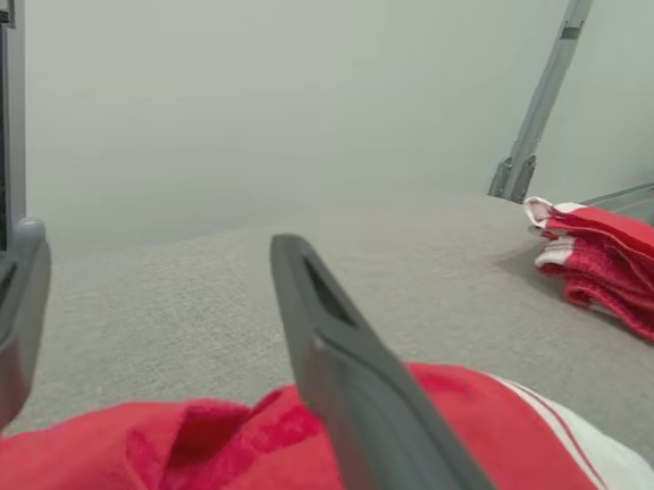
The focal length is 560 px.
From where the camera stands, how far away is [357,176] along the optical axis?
3.180ft

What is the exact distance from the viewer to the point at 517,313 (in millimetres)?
421

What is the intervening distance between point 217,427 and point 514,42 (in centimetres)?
102.4

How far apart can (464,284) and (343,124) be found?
19.57 inches

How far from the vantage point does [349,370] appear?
8.1cm

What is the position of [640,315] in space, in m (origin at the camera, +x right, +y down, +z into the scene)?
(0.201, 0.046, 0.431)

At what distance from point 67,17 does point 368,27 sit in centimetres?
43.9

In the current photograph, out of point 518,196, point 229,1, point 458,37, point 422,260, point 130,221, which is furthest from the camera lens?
point 518,196

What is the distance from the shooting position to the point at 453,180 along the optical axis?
45.60 inches

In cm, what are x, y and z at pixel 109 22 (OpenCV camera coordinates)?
(-23.3, -24.7, 56.8)

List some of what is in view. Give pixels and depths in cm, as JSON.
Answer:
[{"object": "frame posts", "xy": [583, 5], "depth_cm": 109.6}]

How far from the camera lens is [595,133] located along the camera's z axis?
4.488 ft

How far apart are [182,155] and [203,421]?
1.927 feet

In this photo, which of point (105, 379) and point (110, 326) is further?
point (110, 326)

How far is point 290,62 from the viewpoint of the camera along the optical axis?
763 millimetres

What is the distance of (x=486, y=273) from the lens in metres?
0.468

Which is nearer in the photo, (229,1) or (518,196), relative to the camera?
(229,1)

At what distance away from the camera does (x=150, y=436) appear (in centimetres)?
15.7
